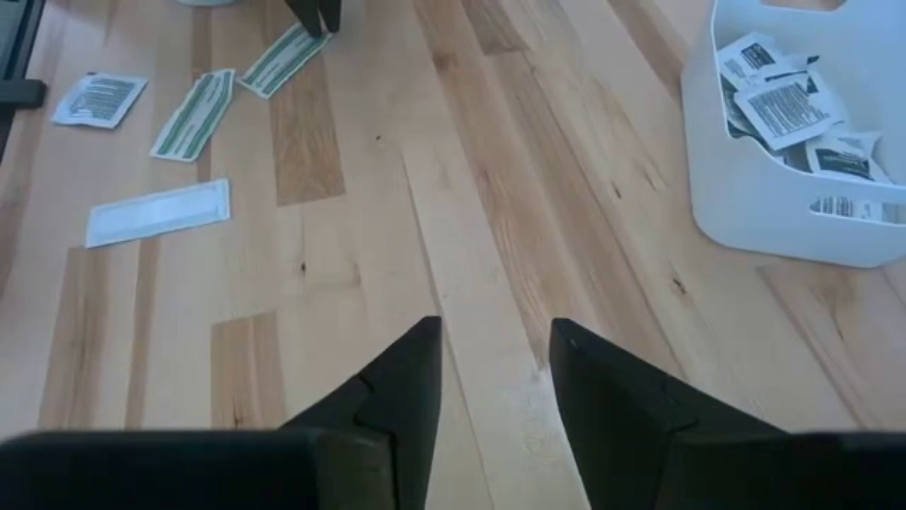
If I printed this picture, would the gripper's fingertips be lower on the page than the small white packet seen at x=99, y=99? yes
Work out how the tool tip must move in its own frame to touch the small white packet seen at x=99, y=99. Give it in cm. left by 29 centimetres; up by 4 centimetres; forward by 28 centimetres
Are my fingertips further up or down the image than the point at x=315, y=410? up
